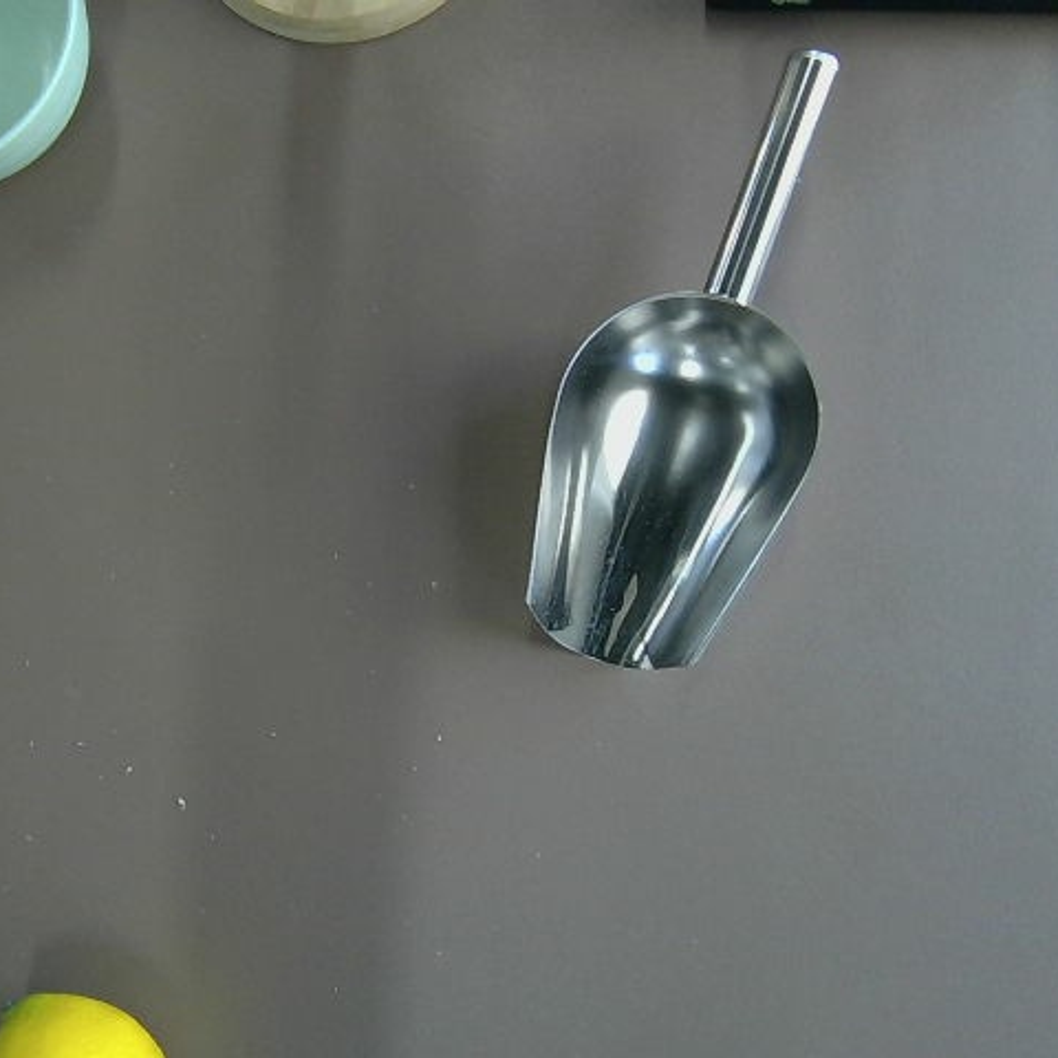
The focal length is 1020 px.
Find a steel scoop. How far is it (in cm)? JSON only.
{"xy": [671, 508], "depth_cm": 40.2}
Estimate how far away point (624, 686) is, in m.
0.421
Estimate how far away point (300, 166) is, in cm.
45.0
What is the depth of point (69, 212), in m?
0.459
